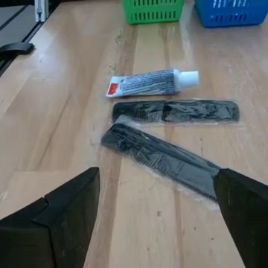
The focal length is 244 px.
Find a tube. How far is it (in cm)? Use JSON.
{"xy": [151, 82], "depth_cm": 25.3}
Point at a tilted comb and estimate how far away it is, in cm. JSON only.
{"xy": [158, 157], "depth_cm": 20.6}
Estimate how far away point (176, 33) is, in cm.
37.0
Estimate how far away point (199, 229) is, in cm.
16.2
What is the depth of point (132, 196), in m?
0.184
